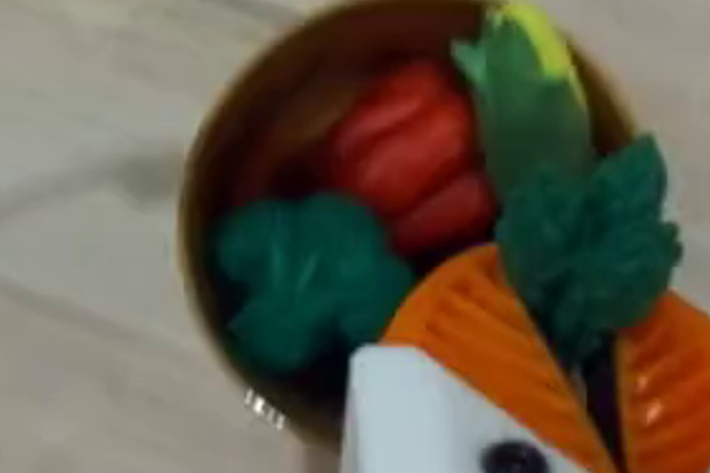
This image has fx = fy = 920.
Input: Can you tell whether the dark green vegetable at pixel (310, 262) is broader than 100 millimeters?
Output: No
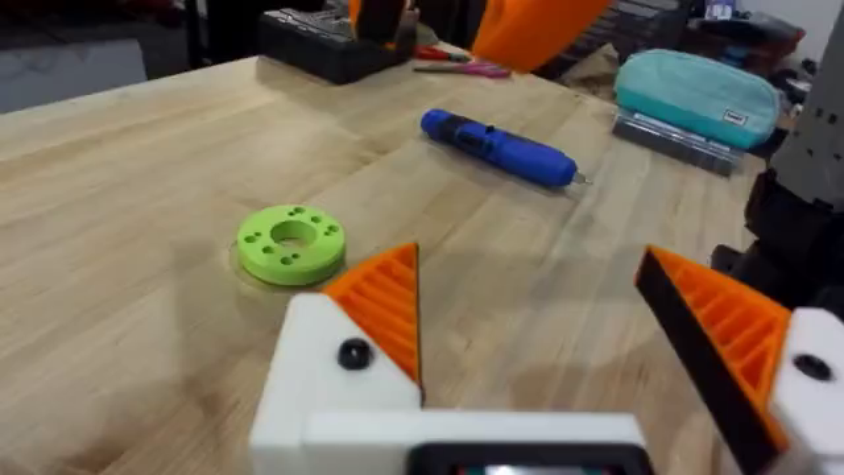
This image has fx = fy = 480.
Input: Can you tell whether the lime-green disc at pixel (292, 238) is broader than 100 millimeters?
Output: No
